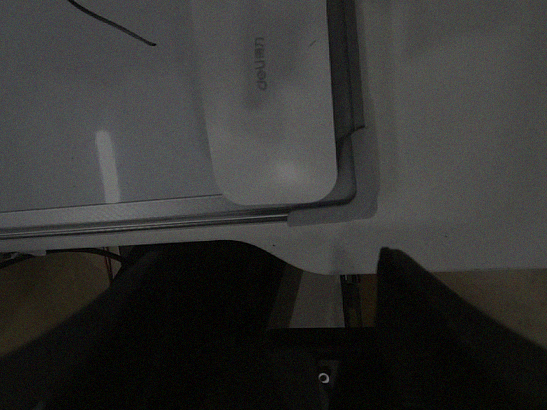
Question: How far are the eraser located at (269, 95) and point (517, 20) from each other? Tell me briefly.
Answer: Approximately 123 mm.

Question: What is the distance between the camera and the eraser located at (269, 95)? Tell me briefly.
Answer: Approximately 189 mm.

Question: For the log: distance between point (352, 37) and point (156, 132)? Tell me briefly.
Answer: Estimated: 117 mm.

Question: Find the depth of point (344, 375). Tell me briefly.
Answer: Depth: 241 mm.

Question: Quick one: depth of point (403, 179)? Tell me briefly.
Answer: Close to 225 mm.

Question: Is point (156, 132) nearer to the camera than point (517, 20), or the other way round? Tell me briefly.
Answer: That would be point (517, 20).

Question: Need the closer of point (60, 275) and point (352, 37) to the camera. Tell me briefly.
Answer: Point (352, 37) is nearer.

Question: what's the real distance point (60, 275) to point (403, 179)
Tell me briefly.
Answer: Estimated: 1188 mm.

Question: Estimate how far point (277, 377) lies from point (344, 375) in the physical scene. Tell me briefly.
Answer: My estimate is 49 mm.

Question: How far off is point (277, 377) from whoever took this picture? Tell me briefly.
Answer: About 268 mm from the camera.

